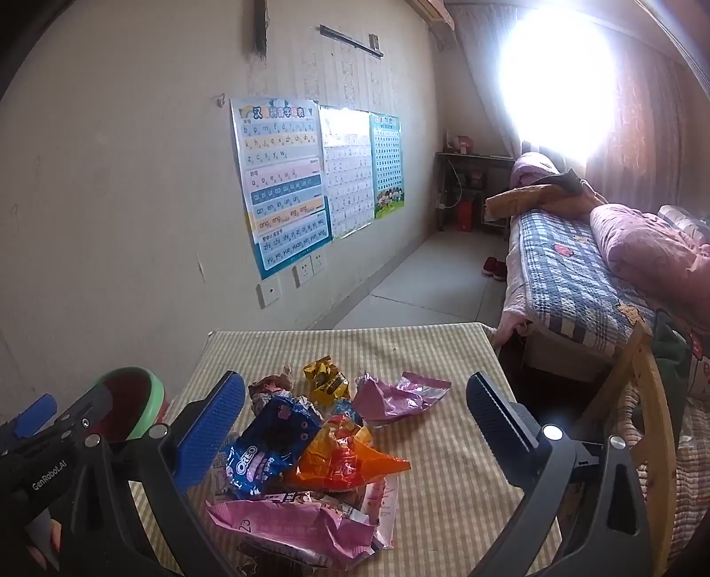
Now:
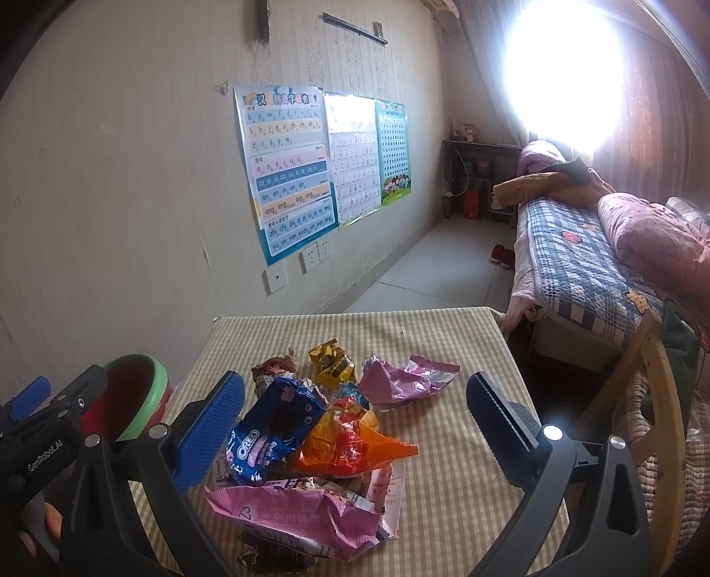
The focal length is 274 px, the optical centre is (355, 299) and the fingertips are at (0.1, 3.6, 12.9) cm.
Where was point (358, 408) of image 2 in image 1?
[352, 425]
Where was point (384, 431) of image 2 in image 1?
[377, 446]
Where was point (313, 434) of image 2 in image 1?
[309, 450]
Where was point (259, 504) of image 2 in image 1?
[258, 517]
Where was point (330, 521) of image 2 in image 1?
[327, 532]
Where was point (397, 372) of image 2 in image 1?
[390, 389]
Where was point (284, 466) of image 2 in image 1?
[281, 481]
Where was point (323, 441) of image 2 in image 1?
[318, 456]
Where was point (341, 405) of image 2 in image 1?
[336, 422]
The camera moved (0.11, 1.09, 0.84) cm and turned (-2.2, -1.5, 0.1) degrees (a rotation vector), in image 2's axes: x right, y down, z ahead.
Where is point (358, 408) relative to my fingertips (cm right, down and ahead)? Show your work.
Match in image 1: (352, 425)
Lens distortion: small
Corrected for the turn = (352, 425) rotated by (2.2, 1.5, -0.1) degrees = (359, 412)
Shift in y = 412 - 408 = 4 px, too small to triangulate
Estimated depth ~ 27.0 cm
Right of the camera ~ 0.3 cm
Down from the camera ~ 11.4 cm
From the fingertips = (right, down, depth) - fingertips = (0.3, 11.4, 27.0) - (0.1, 3.6, 12.9) = (0.2, 7.8, 14.1) cm
Between the fingers? no
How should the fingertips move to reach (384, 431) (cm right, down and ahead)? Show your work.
Match in image 1: (377, 446)
Lens distortion: too large to triangulate
Estimated depth ~ 30.3 cm
Right of the camera ~ 3.5 cm
Down from the camera ~ 15.9 cm
From the fingertips = (right, down, depth) - fingertips = (3.5, 15.9, 30.3) - (0.1, 3.6, 12.9) = (3.4, 12.3, 17.4) cm
Between the fingers? no
